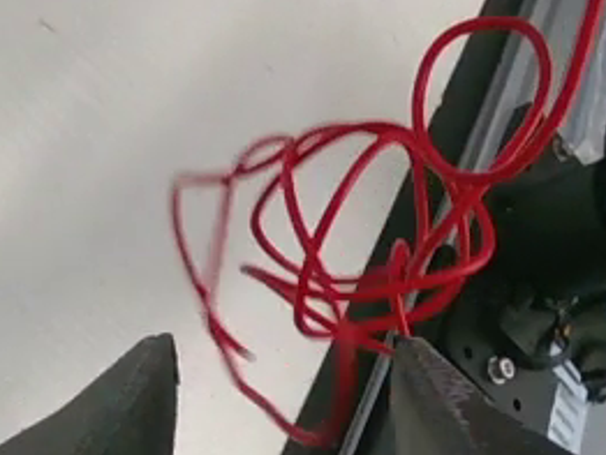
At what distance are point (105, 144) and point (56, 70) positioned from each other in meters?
0.031

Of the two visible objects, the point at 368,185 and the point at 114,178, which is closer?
the point at 114,178

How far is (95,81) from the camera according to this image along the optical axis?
33.8cm

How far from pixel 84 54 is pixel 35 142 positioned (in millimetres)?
45

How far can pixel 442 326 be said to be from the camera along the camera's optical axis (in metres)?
0.424

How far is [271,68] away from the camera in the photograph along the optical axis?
0.409m

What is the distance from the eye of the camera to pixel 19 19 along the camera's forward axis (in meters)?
0.323

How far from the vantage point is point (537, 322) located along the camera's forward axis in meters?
0.462

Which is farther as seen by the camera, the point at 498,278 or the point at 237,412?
the point at 498,278

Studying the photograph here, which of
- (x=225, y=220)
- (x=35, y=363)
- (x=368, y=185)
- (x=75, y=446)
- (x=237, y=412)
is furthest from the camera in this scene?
(x=368, y=185)

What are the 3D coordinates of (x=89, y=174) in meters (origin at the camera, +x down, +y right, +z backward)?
(-0.019, -0.076, -0.323)

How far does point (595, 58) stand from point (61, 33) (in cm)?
42.1

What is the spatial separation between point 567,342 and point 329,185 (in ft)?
0.565

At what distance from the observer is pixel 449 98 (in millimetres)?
506

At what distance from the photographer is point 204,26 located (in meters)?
0.387

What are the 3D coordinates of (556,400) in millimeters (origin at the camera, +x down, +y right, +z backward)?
(90, 132, -472)

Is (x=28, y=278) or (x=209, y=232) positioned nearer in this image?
(x=28, y=278)

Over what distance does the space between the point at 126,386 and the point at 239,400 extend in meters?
0.226

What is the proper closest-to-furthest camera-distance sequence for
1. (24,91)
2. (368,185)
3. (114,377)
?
(114,377), (24,91), (368,185)

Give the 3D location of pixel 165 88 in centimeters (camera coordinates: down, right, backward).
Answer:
(-5.5, -5.5, -36.0)

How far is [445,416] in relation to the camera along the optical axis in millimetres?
105

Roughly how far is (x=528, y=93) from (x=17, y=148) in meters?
0.344

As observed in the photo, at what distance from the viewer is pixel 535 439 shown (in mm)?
100
